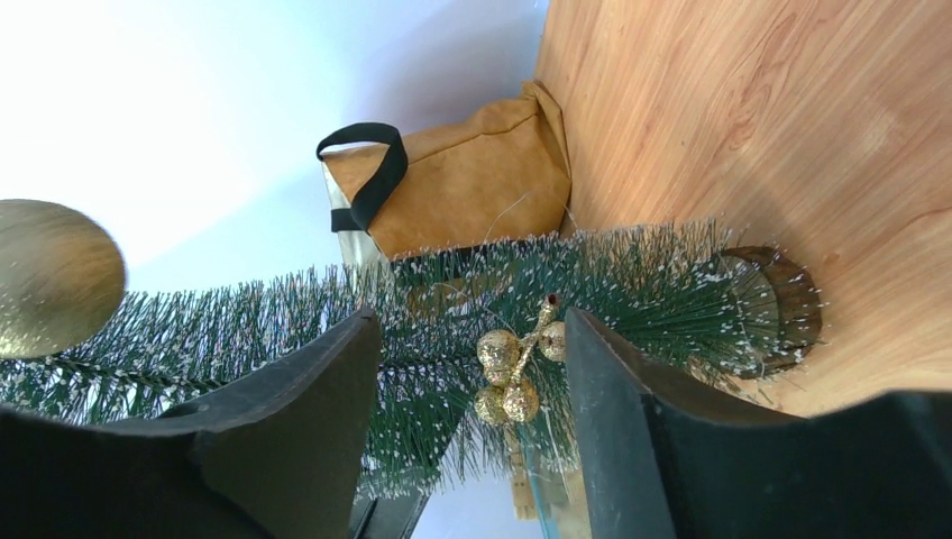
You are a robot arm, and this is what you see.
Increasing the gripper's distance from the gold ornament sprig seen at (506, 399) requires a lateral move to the left.
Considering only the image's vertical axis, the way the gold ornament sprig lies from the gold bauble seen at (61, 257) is down.
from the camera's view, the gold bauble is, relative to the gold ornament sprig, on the left.
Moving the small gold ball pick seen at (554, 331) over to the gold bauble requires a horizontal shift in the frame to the left.
